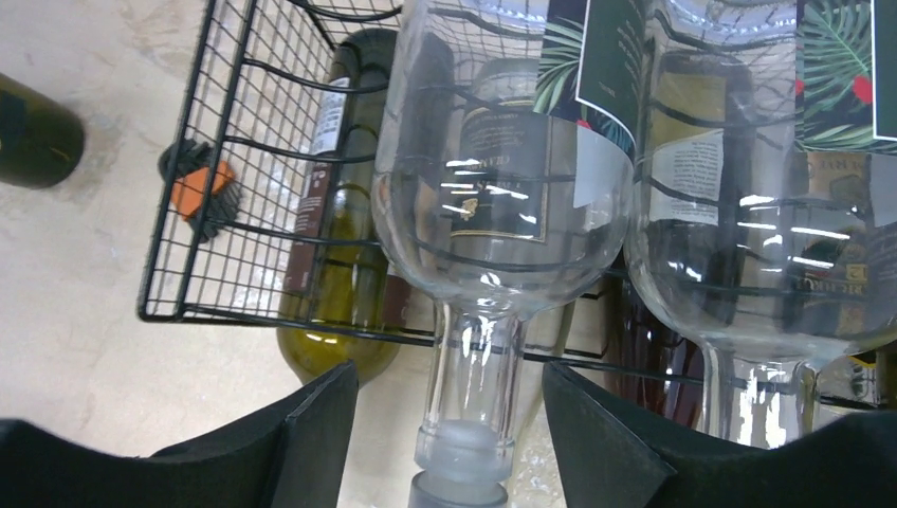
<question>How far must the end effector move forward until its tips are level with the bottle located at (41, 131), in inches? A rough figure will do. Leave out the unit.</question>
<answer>9</answer>
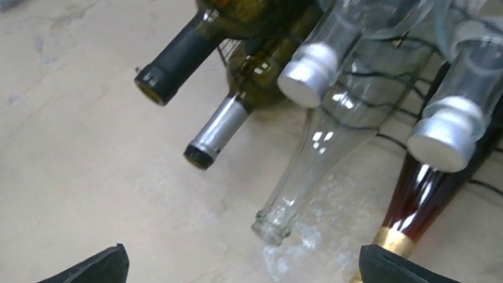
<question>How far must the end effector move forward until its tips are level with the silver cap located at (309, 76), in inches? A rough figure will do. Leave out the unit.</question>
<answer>5</answer>
